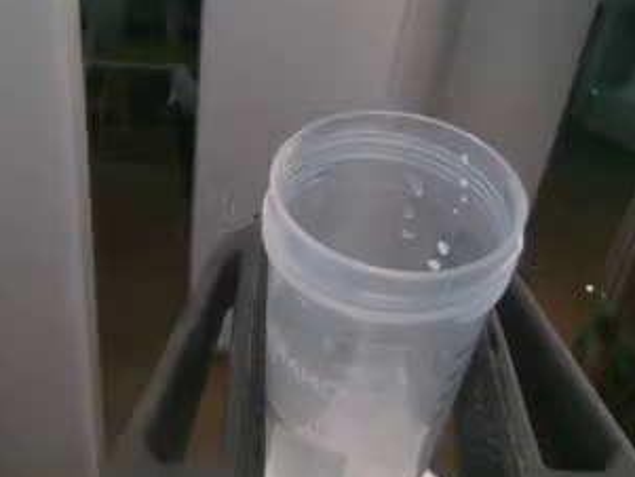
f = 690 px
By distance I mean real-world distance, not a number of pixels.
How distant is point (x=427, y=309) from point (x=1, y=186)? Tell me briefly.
The distance of point (x=1, y=186) from point (x=427, y=309) is about 0.92 metres.
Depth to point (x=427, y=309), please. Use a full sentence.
From the viewpoint of this photo, point (x=427, y=309) is 0.09 metres away.
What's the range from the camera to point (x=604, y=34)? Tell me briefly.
The image puts point (x=604, y=34) at a depth of 3.44 metres.
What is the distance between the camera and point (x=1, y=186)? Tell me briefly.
Point (x=1, y=186) is at a depth of 0.90 metres.
